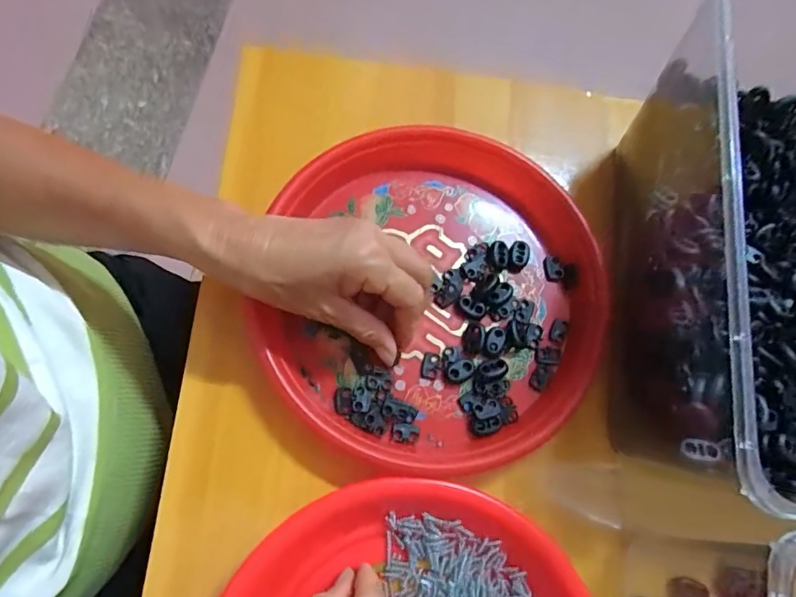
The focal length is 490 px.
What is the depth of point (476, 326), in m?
0.324
